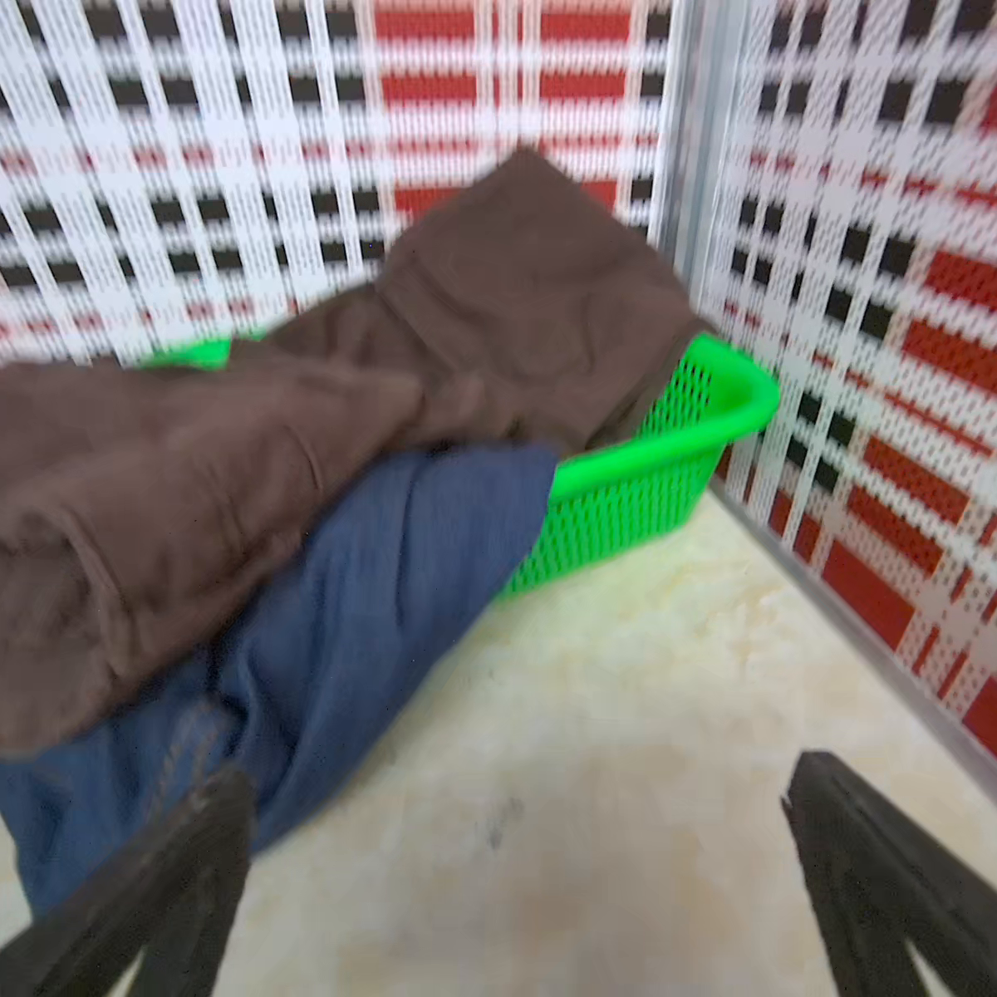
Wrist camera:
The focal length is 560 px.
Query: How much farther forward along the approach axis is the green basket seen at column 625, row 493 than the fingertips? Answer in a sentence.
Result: The fingertips would draw level with the green basket seen at column 625, row 493 after a forward move of 21.6 cm.
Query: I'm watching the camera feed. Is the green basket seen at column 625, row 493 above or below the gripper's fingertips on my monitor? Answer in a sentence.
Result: In the photo, the green basket seen at column 625, row 493 is above the gripper's fingertips.
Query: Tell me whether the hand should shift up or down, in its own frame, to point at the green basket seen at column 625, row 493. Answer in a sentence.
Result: In the tool frame, pointing straight at the green basket seen at column 625, row 493 requires the gripper to move down.
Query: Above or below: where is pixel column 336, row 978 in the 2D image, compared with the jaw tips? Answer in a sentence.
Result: In the 2D image, pixel column 336, row 978 is below the jaw tips.
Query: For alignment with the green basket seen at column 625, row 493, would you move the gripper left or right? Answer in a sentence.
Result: With the gripper as reference, the green basket seen at column 625, row 493 sits to the right.
